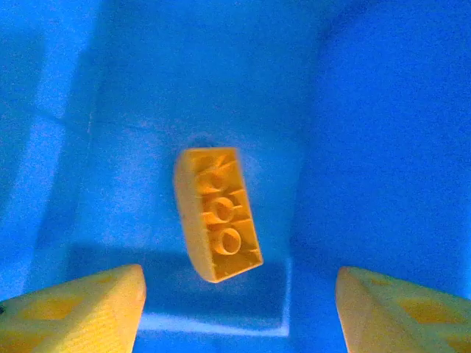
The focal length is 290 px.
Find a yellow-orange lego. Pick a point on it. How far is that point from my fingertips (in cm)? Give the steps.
Where the fingertips would meet: at (239, 281), depth: about 9.3 cm
Yellow-orange lego: at (217, 213), depth: about 13.0 cm
Ahead = object depth - fingertip depth = 13.0 - 9.3 = 3.7 cm
Right of the fingertips: about -0.9 cm
Down from the fingertips: about -1.7 cm
Straight-line distance = sqrt(ahead^2 + right^2 + down^2) = sqrt(3.7^2 + (-0.9)^2 + (-1.7)^2) = 4.2 cm
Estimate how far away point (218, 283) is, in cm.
16.6
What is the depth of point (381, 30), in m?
0.135
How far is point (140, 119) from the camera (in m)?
0.156
